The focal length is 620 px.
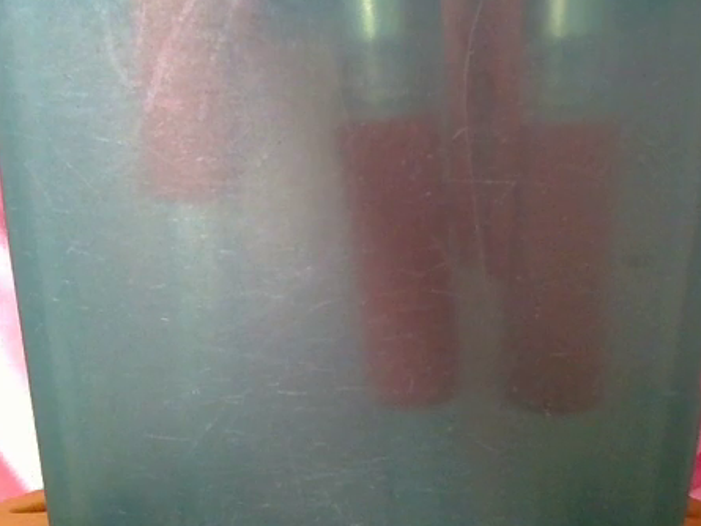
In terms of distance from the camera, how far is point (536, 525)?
2.39 inches

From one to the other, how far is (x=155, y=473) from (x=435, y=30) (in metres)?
0.05

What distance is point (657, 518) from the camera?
0.205 feet

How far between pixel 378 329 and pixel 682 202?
0.098 ft

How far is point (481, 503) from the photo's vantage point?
0.06m

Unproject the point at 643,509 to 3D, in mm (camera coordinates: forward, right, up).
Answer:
(62, 30, -25)

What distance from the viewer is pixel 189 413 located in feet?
0.20

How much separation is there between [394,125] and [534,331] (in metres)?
0.02

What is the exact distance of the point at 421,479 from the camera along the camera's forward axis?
60mm

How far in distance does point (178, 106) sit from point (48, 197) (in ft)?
0.05

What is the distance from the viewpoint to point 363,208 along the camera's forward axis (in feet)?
0.18

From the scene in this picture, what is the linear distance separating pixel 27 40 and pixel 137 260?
0.85 inches

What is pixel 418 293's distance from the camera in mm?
56

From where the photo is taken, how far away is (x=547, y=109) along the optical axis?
0.05 metres

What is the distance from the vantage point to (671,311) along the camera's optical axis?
0.06m

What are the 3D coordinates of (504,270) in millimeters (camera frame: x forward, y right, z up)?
(56, 14, -1)

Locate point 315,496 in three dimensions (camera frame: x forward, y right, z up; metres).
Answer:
(0.060, -0.003, -0.023)
